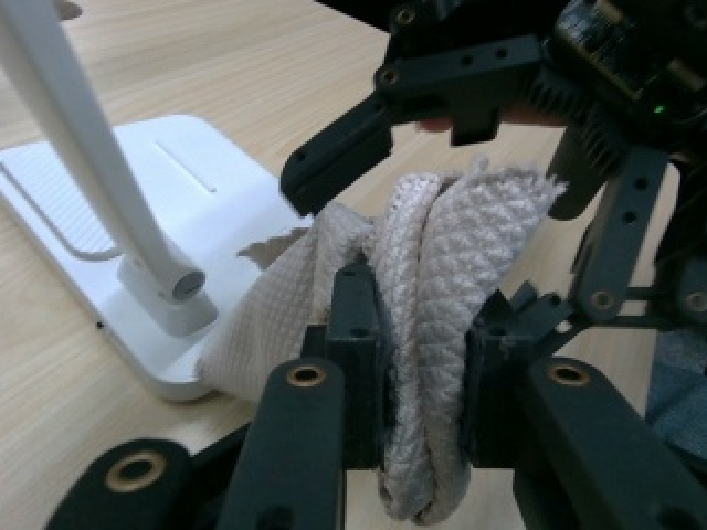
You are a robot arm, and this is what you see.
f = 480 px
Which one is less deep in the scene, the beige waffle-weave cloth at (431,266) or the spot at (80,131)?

beige waffle-weave cloth at (431,266)

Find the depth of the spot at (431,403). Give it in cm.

8.3

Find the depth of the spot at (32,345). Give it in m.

0.198

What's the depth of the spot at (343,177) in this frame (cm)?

15.1

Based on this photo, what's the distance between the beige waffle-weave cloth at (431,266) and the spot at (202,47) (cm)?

40.5

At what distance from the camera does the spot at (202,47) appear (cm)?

41.4

